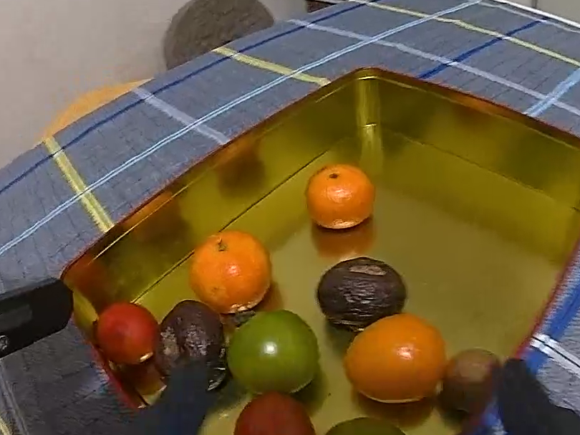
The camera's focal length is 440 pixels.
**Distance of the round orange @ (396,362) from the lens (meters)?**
0.16 m.

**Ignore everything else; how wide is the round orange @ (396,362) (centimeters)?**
4 cm.

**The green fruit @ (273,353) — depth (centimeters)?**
16 cm.

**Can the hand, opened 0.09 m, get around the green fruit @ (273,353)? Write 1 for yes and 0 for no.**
1

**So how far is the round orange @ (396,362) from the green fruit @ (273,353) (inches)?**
2 in.

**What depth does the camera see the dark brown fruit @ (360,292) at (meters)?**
0.18 m.

